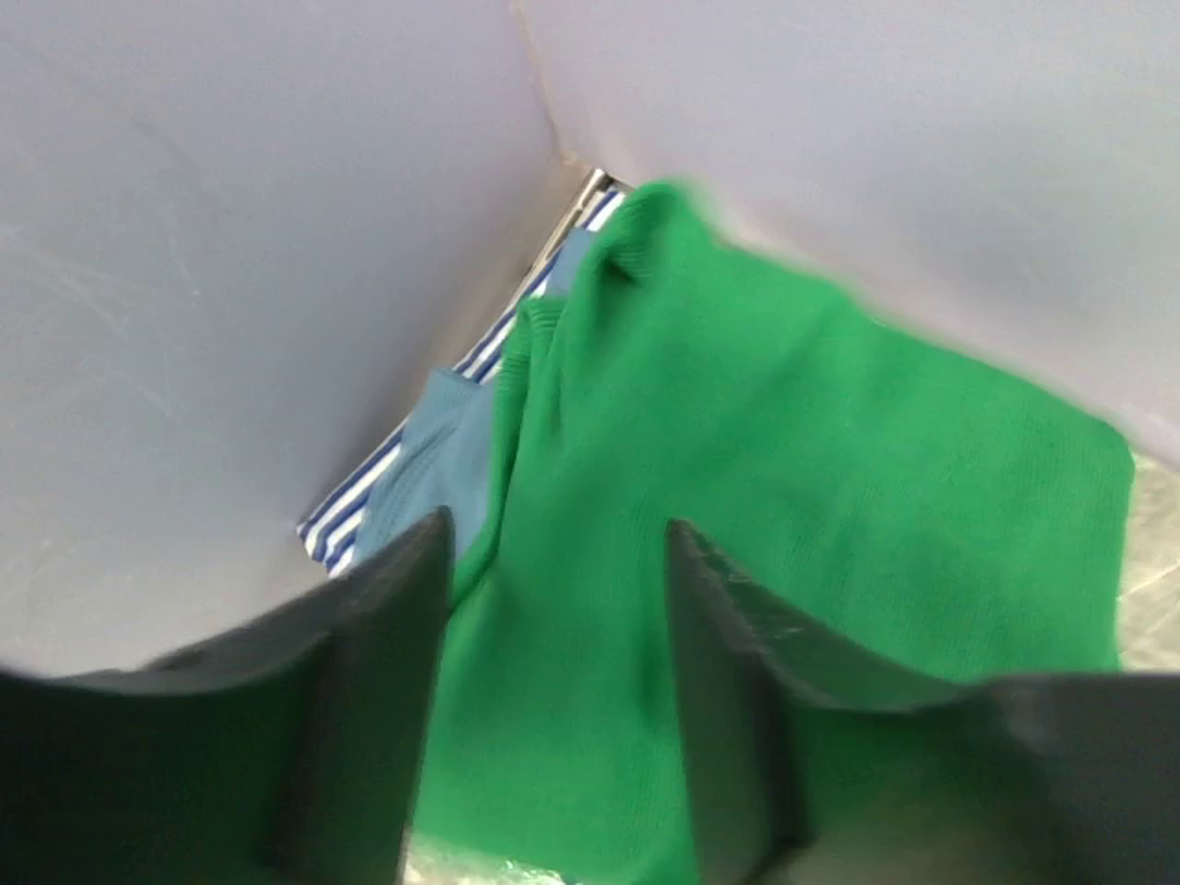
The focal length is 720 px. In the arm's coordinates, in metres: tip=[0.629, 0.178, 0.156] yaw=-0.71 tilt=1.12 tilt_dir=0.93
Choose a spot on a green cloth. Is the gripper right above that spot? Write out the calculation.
Green cloth: pixel (924, 498)
Where the gripper would land: (603, 561)
Error right in the picture ≈ 0.096 m
Error up in the picture ≈ 0.018 m
Picture right, in the arm's axes = (cos(yaw), sin(yaw)) = (cos(-0.71), sin(-0.71)) = (0.758, -0.652)
Picture up, in the arm's axes = (-sin(yaw), cos(yaw)) = (0.652, 0.758)
Move = error right * picture right + error up * picture up = 0.096 * (0.758, -0.652) + 0.018 * (0.652, 0.758) = (0.085, -0.049) m
Goal = tip + move = (0.629, 0.178) + (0.085, -0.049) = (0.714, 0.129) m
Distance to move = sqrt(0.085^2 + (-0.049)^2) = 0.098 m
Lined up (within 0.02 m)? 0.098 >= 0.02, so no
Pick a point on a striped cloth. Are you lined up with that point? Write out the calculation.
Striped cloth: pixel (329, 530)
Where the gripper would land: (603, 561)
Error right in the picture ≈ -0.113 m
Error up in the picture ≈ 0.016 m
Picture right, in the arm's axes = (cos(yaw), sin(yaw)) = (cos(-0.71), sin(-0.71)) = (0.758, -0.652)
Picture up, in the arm's axes = (-sin(yaw), cos(yaw)) = (0.652, 0.758)
Move = error right * picture right + error up * picture up = -0.113 * (0.758, -0.652) + 0.016 * (0.652, 0.758) = (-0.075, 0.086) m
Goal = tip + move = (0.629, 0.178) + (-0.075, 0.086) = (0.554, 0.264) m
Distance to move = sqrt((-0.075)^2 + 0.086^2) = 0.114 m
Lined up (within 0.02 m)? 0.114 >= 0.02, so no
